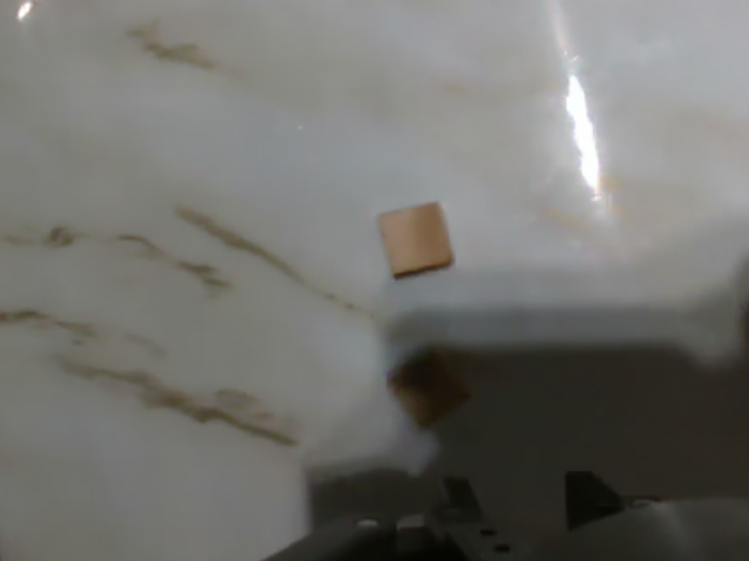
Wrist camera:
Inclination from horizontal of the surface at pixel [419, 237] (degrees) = 2
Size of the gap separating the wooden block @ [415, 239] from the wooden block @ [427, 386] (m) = 0.026
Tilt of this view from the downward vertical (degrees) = 10
